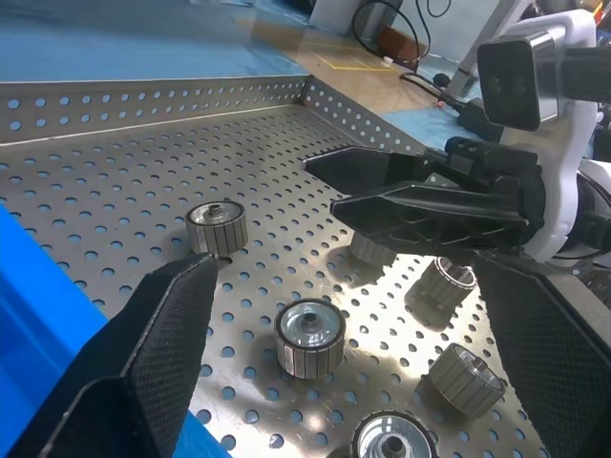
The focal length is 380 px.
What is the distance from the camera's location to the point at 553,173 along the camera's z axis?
0.170 metres

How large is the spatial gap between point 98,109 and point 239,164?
0.112 m

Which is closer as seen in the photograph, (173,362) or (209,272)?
(173,362)

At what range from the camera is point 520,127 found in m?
0.165

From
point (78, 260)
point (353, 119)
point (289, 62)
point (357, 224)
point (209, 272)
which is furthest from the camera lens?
point (289, 62)

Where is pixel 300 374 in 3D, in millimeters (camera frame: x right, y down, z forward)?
(-2, 69, 179)

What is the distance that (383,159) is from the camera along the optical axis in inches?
8.32

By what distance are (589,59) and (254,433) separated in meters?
0.204

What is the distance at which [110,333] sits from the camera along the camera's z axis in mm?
63

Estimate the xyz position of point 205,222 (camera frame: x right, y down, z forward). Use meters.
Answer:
(-0.058, -0.005, 0.217)

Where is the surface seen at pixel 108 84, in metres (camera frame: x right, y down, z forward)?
(-0.143, -0.107, 0.268)

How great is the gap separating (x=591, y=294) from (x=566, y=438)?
26 mm

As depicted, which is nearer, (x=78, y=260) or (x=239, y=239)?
(x=78, y=260)

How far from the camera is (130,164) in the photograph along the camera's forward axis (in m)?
0.267

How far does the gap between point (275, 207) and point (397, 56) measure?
0.902 metres

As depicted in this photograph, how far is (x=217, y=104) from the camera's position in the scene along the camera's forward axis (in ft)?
1.213

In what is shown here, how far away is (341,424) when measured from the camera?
0.575 ft

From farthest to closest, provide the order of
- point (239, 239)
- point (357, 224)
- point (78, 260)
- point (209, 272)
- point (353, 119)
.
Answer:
1. point (353, 119)
2. point (239, 239)
3. point (78, 260)
4. point (357, 224)
5. point (209, 272)

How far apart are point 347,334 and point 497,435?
0.097m

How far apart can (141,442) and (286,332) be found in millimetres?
120

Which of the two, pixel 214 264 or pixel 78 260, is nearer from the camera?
pixel 214 264

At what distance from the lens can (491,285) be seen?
3.66 inches

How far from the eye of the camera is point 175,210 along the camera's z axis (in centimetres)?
24.8
